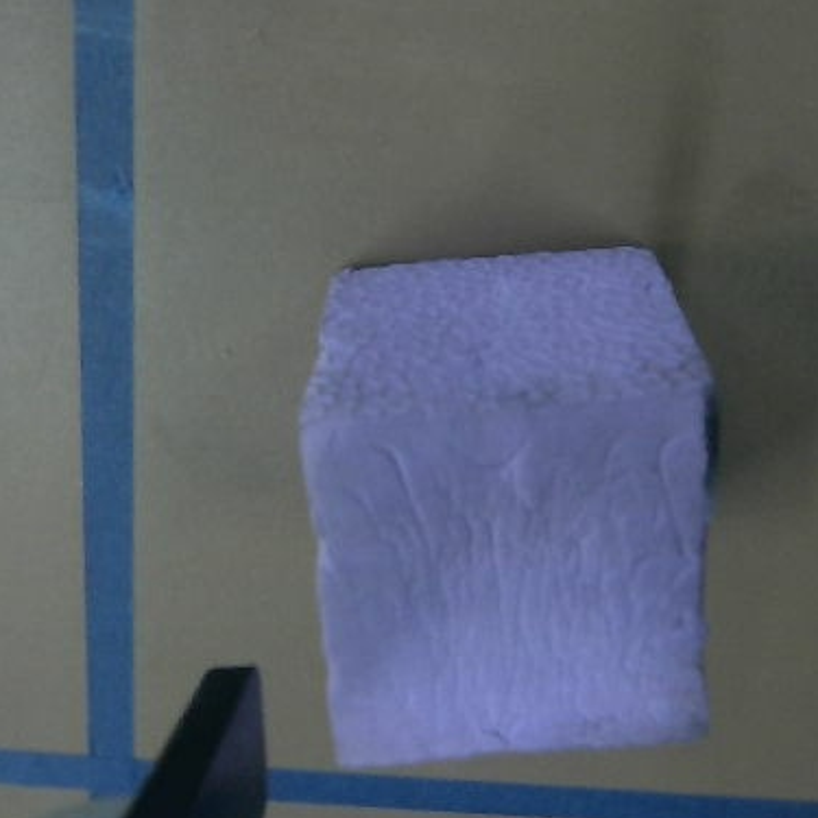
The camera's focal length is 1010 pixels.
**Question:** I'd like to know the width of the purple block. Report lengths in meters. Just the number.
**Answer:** 0.055

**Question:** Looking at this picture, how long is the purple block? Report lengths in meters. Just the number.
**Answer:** 0.081

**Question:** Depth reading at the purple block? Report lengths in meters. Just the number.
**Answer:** 0.136

